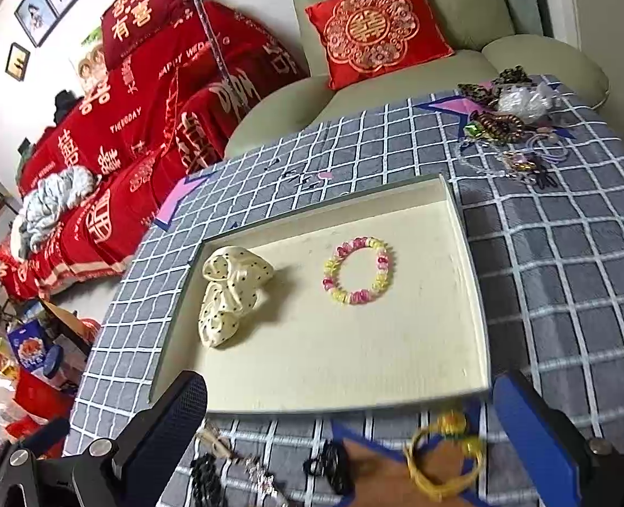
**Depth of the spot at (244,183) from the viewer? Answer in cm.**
Close to 54.2 centimeters.

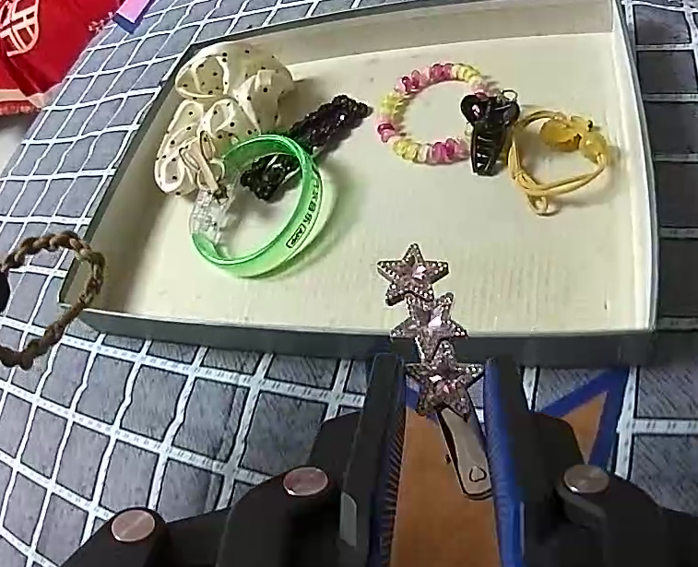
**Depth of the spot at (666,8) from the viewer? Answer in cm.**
Close to 27.7 centimeters.

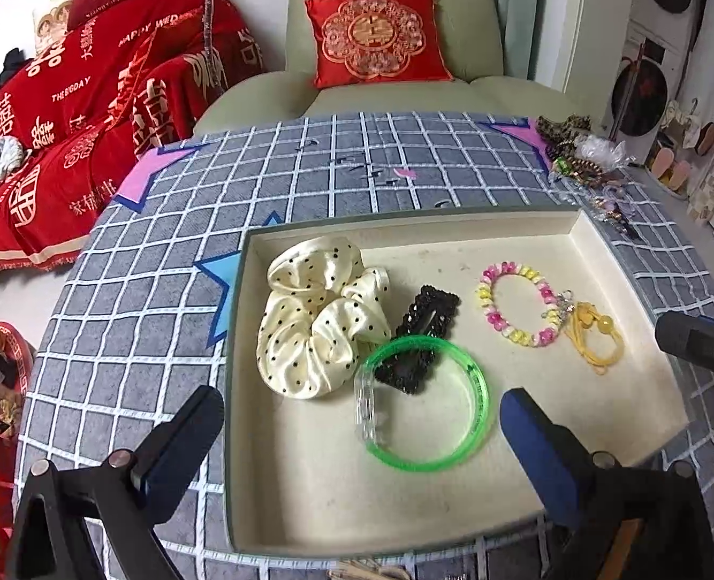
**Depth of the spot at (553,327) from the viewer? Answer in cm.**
Close to 19.9 centimeters.

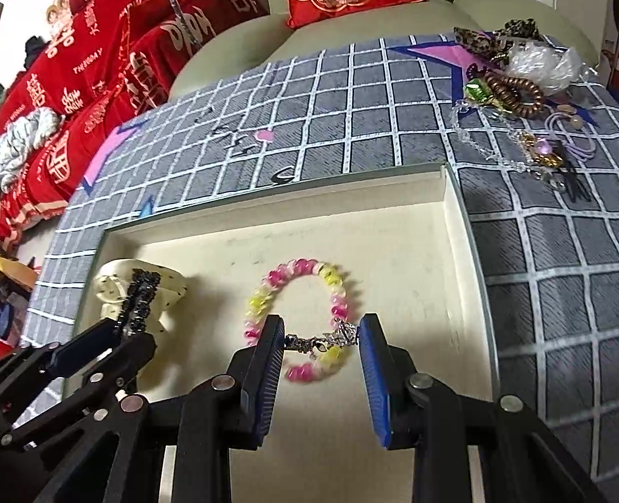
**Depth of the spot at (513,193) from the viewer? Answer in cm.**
Close to 16.9 centimeters.

